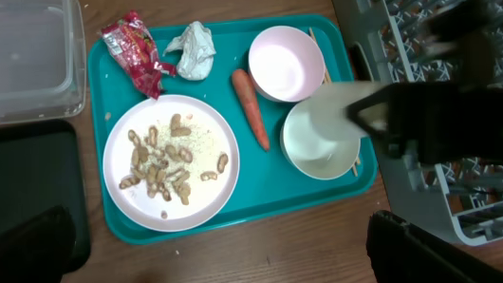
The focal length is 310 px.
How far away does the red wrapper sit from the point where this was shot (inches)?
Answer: 17.3 inches or so.
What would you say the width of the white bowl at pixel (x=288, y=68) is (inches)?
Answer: It measures about 4.6 inches.
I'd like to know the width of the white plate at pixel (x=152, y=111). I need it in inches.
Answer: About 7.4 inches across.
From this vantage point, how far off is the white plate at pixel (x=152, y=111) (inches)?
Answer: 17.5 inches.
